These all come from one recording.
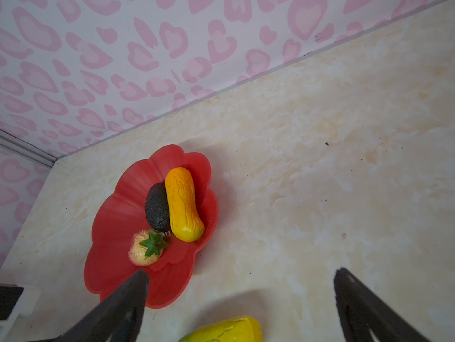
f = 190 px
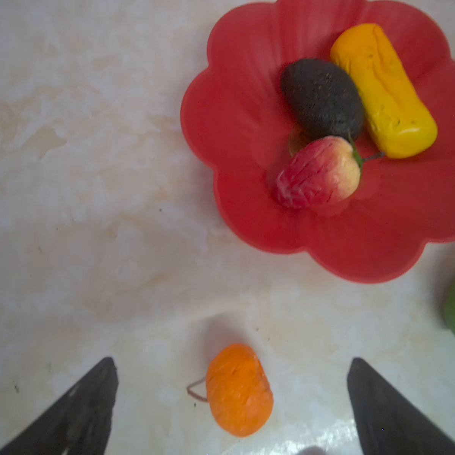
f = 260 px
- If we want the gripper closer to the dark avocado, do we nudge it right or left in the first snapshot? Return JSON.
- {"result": "left"}
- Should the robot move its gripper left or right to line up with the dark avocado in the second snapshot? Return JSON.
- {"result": "right"}
